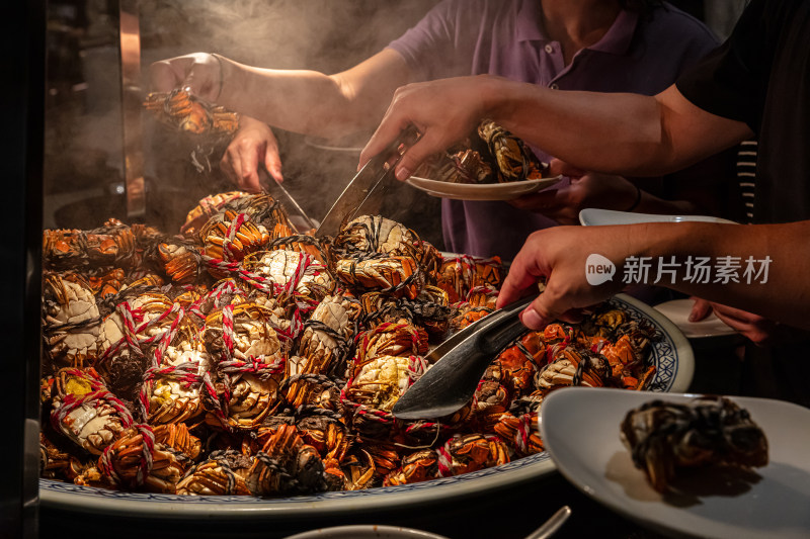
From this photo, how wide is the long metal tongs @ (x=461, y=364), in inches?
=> 2.3 in.
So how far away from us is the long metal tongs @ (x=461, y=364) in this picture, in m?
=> 0.878 m.
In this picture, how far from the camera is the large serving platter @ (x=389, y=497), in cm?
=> 75.4 cm.
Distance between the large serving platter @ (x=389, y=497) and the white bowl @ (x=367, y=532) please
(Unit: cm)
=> 5.9 cm.
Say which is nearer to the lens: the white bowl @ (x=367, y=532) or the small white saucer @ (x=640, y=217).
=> The white bowl.
